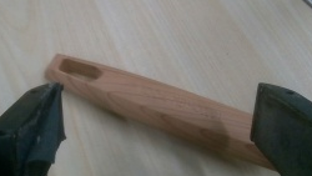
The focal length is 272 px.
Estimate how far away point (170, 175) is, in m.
0.131
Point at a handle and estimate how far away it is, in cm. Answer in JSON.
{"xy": [150, 105], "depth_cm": 12.9}
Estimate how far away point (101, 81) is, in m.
0.136
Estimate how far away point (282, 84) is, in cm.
16.0
